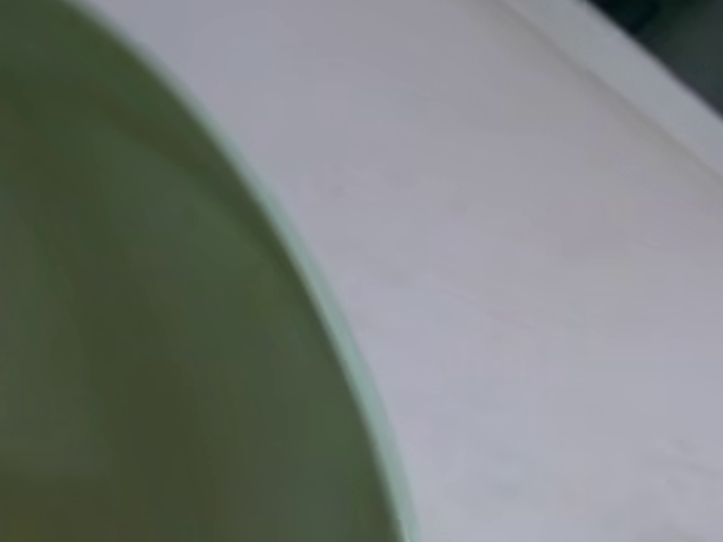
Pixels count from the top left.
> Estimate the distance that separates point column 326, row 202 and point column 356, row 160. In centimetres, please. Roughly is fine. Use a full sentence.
As the crow flies, point column 326, row 202 to point column 356, row 160 is 3 centimeters.
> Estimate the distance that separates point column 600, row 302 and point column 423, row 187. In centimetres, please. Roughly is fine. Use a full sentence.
As the crow flies, point column 600, row 302 to point column 423, row 187 is 14 centimeters.
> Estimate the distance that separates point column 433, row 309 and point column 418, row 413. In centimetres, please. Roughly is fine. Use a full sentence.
As the crow flies, point column 433, row 309 to point column 418, row 413 is 8 centimeters.
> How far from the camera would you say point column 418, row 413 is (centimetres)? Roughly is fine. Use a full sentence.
In camera coordinates, point column 418, row 413 has a depth of 56 centimeters.
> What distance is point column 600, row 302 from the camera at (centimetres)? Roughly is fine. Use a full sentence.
Point column 600, row 302 has a depth from the camera of 52 centimeters.
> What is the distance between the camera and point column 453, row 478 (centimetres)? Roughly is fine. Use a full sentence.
Point column 453, row 478 lies at roughly 59 centimeters from the camera.
